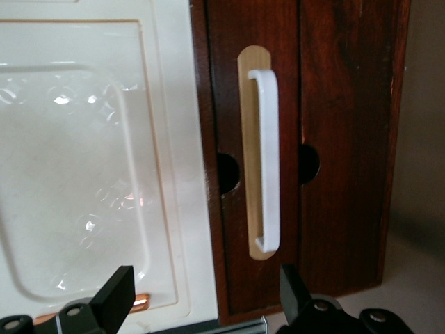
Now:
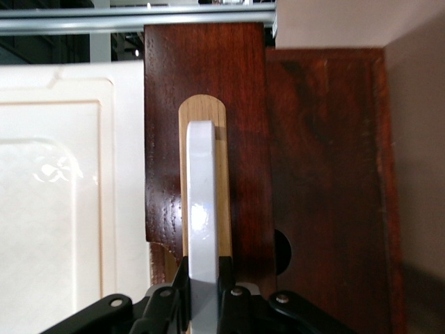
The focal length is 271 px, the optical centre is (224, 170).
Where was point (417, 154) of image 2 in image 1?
[427, 78]
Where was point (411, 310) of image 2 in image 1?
[396, 196]
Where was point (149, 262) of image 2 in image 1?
[205, 181]
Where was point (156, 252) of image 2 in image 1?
[211, 172]
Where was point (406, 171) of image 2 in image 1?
[412, 92]
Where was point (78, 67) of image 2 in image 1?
out of view
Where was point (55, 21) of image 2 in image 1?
out of view
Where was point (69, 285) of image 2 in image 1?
[130, 207]
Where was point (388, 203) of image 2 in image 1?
[393, 119]
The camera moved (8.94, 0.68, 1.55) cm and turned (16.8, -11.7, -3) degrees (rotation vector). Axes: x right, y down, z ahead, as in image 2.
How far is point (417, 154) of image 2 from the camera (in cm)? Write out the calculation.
Match in image 1: (427, 78)
Lens distortion: small
With the camera's turn undone = (427, 78) rotated by (-16.8, 11.7, 3) degrees = (518, 165)
Disparity in x = 518 - 417 = 101 px
Pixels from centre = 518 - 224 = 294 px
Depth = (focal length * move right - pixels from centre * move ahead) / disparity = (271 * 8.94 - 294 * 1.55) / 101 = (2422.74 - 455.7) / 101 = 1967.04 / 101 = 19.5 cm
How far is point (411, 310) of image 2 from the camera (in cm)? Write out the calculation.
Match in image 1: (396, 196)
Lens distortion: small
With the camera's turn undone = (396, 196) rotated by (-16.8, 11.7, 3) degrees = (504, 308)
Disparity in x = 504 - 411 = 93 px
Pixels from centre = 504 - 224 = 280 px
Depth = (focal length * move right - pixels from centre * move ahead) / disparity = (271 * 8.94 - 280 * 1.55) / 93 = (2422.74 - 434) / 93 = 1988.74 / 93 = 21.4 cm
